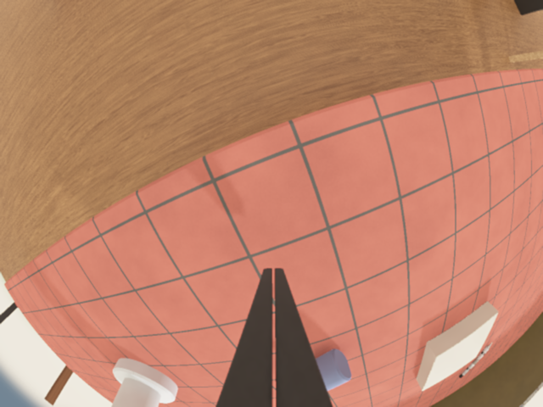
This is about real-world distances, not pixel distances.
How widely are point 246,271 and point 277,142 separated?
85 millimetres

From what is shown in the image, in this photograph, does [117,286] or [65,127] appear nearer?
[117,286]

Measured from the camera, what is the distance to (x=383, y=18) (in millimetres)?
777

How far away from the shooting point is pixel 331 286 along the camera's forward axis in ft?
0.481

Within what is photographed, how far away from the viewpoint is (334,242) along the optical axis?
13.6cm

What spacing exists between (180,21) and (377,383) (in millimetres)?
1443

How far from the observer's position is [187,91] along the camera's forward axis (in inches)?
35.51

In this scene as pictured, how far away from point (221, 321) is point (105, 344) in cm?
18.6

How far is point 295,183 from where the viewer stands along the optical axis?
125mm

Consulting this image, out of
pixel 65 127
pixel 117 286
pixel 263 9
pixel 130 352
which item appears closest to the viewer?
pixel 117 286

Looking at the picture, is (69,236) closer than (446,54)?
Yes

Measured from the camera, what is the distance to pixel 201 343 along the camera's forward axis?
0.166 meters

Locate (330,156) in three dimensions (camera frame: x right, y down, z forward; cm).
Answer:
(3.4, -2.7, 12.1)

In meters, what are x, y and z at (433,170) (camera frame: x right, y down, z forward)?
(0.112, -0.023, 0.123)

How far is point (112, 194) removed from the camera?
104.0 centimetres

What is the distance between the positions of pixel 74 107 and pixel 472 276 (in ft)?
5.678

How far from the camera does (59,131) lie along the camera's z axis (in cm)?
90.8
